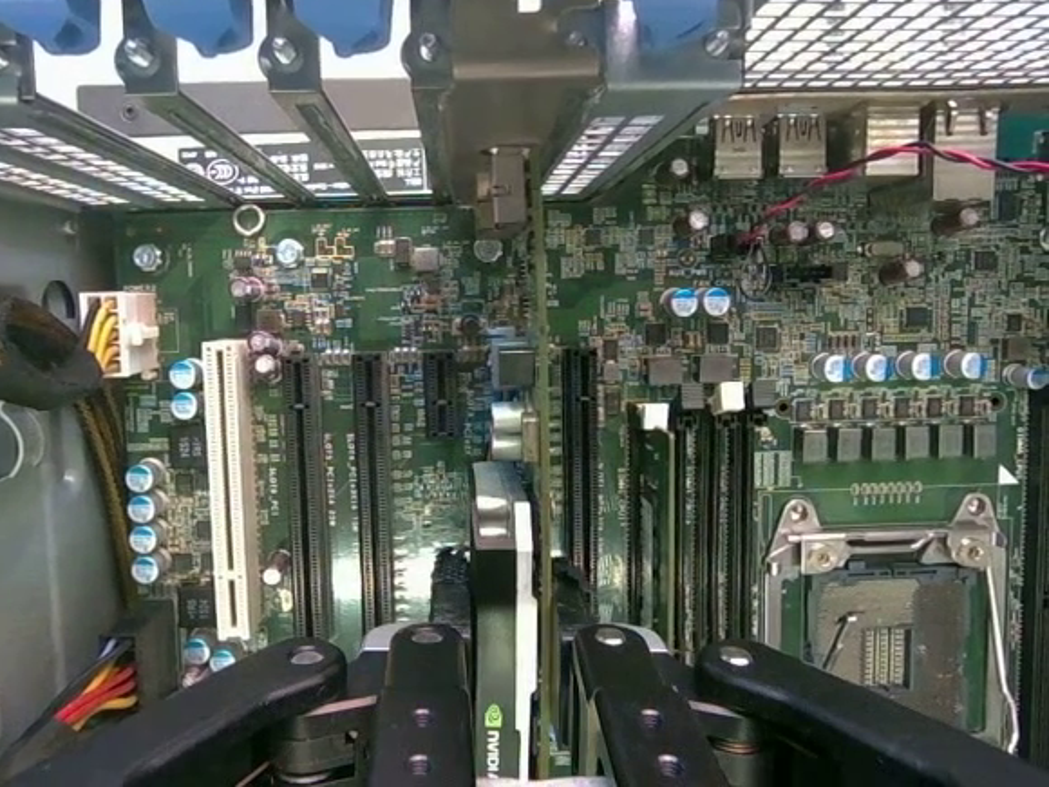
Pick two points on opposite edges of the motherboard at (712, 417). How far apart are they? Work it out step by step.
Actual size ≈ 26.5 cm
Edges: (161, 357), (1027, 452)
Size in the image = √((1027 - 161)² + (452 - 357)²) = 871 px
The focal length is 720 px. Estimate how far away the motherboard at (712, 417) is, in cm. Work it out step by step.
Distance = focal length × actual size / size in the image = 720 × 26.5 / 871 = 21.9 cm
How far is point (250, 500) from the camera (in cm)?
20.8
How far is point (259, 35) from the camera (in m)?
0.098
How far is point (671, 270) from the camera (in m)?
0.211
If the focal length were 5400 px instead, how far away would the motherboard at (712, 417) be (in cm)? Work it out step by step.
Distance = focal length × actual size / size in the image = 5400 × 26.5 / 871 = 164.3 cm
